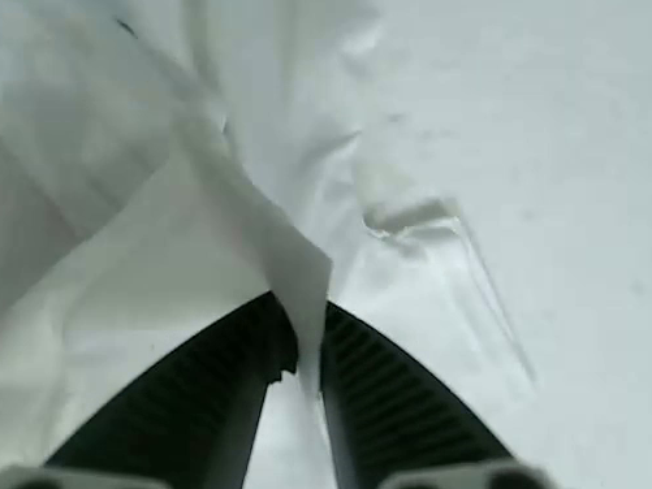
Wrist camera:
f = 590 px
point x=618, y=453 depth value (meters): 0.315
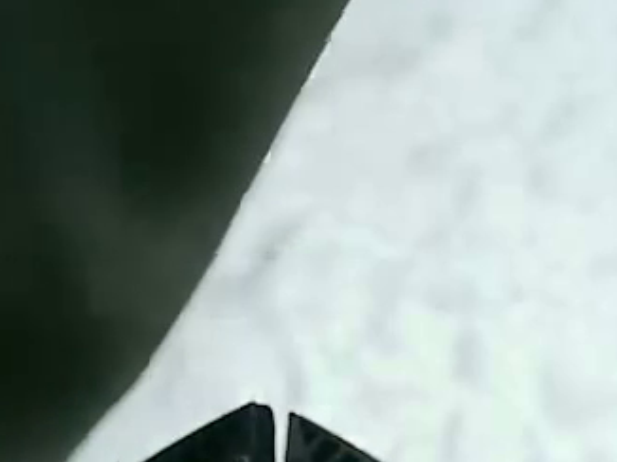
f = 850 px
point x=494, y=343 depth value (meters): 0.180
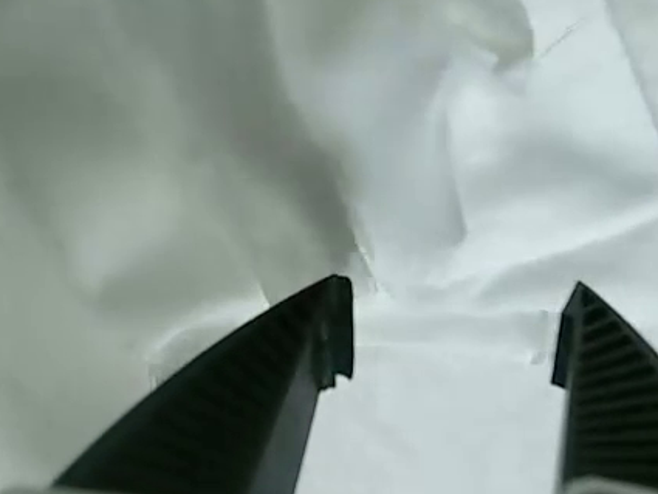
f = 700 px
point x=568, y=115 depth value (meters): 0.168
